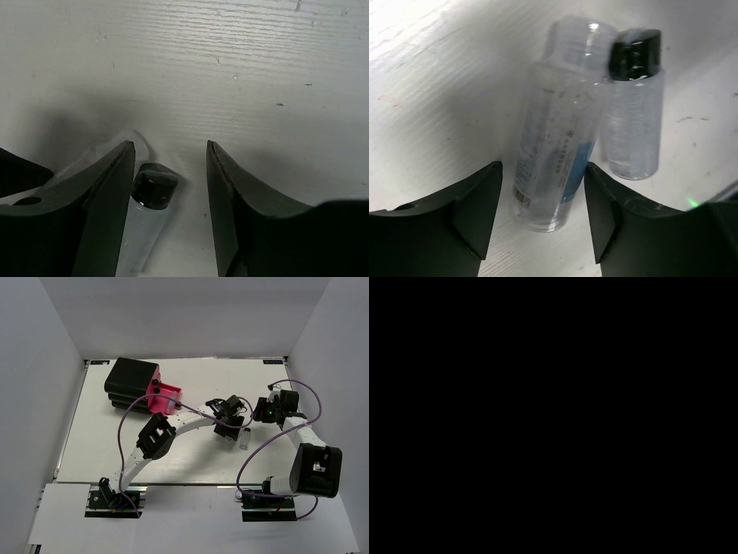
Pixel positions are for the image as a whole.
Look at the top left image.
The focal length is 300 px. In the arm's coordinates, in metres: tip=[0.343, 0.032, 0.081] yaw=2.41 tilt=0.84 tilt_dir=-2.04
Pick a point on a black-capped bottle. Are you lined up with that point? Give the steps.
Black-capped bottle: pixel (138, 228)
Going straight down, the gripper lands at: (201, 131)
Offset right in the image: about -0.037 m
Offset up in the image: about -0.067 m
Image right, in the arm's axes = (cos(yaw), sin(yaw)) = (cos(2.41), sin(2.41)) = (-0.744, 0.668)
Image up, in the arm's axes = (-sin(yaw), cos(yaw)) = (-0.668, -0.744)
Move = offset right * image right + offset up * image up = -0.037 * (-0.744, 0.668) + (-0.067) * (-0.668, -0.744) = (0.072, 0.025) m
New position = tip + move = (0.343, 0.032) + (0.072, 0.025) = (0.415, 0.057) m
Length of the move = sqrt(0.072^2 + 0.025^2) = 0.076 m
Lined up (within 0.02 m)? 0.076 >= 0.02, so no
